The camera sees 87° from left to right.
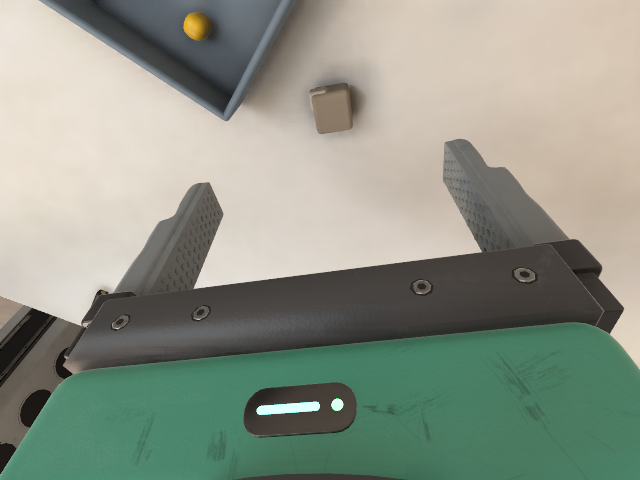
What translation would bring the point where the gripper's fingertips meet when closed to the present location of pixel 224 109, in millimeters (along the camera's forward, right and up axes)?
(59, -66, 58)

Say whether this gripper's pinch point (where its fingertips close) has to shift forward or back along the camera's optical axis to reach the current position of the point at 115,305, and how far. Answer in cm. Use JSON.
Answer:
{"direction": "back", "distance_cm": 7.6}

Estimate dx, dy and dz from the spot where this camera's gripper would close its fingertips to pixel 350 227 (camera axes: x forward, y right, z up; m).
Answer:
(0.157, 0.027, -0.017)

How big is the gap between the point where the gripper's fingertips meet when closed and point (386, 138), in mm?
123

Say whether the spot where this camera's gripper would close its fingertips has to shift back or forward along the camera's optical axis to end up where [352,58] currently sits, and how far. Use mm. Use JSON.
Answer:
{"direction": "forward", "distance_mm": 67}

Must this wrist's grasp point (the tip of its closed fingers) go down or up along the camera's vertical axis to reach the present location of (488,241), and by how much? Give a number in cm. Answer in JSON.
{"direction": "down", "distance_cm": 2.9}

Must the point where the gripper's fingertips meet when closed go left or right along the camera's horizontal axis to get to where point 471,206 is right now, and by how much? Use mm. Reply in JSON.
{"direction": "right", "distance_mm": 53}

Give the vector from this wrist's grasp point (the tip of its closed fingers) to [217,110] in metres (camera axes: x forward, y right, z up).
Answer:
(0.054, -0.069, 0.055)

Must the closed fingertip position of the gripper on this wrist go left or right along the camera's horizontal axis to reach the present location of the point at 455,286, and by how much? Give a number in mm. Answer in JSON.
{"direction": "right", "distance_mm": 26}

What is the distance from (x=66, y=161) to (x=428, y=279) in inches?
13.18

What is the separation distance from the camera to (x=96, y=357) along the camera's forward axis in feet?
0.242

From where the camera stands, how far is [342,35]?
0.221 metres

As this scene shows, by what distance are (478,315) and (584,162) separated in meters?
0.283

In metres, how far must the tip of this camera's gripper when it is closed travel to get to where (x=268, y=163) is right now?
0.133

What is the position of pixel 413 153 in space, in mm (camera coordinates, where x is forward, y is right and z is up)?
(270, 75, 70)

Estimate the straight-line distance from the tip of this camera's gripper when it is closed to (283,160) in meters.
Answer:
0.127

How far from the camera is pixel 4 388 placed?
2.021 ft

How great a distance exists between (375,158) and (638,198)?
0.228m

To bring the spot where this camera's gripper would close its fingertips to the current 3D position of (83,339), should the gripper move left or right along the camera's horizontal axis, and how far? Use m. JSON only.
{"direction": "left", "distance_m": 0.058}

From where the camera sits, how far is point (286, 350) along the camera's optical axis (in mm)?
68
